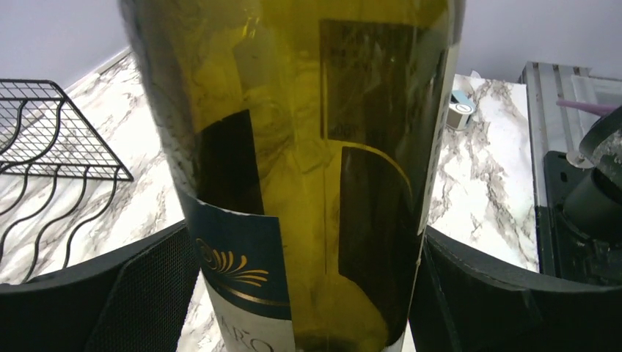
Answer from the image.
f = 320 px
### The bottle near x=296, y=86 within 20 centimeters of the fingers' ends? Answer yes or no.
Yes

